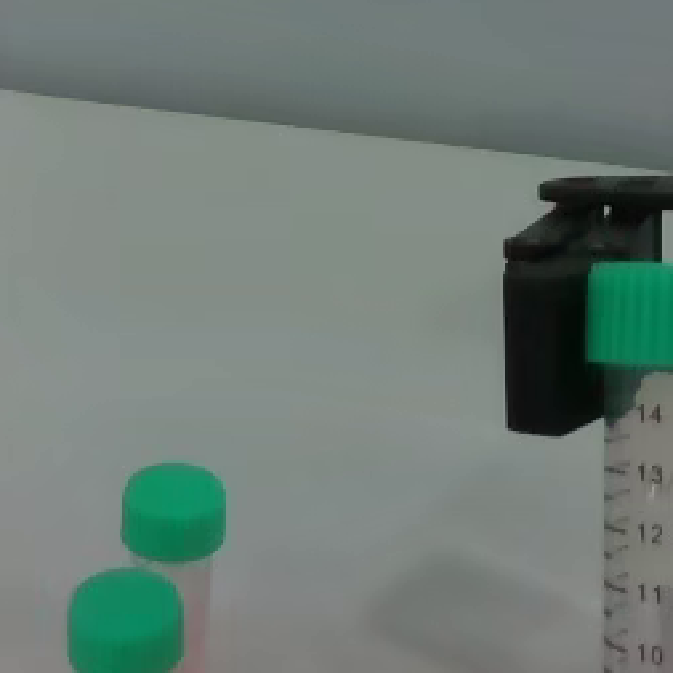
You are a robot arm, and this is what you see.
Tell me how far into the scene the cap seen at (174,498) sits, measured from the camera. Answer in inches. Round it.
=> 13 inches
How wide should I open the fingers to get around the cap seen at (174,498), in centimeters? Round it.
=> 2 centimeters
